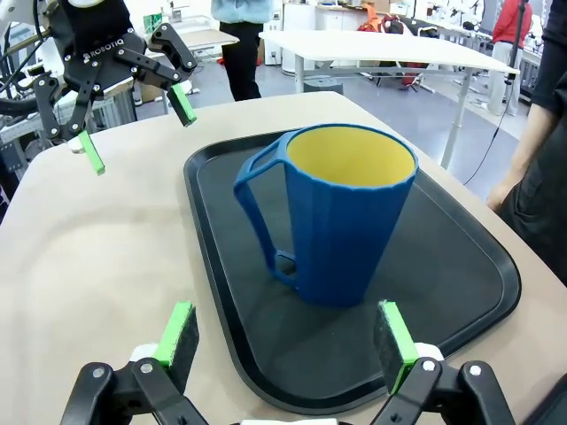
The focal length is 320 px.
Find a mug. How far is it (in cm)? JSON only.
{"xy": [349, 173], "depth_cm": 22.1}
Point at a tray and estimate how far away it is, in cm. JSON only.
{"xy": [306, 356], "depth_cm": 20.5}
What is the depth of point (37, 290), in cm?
23.9
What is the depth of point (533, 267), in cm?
26.1
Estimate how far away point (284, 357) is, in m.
0.205
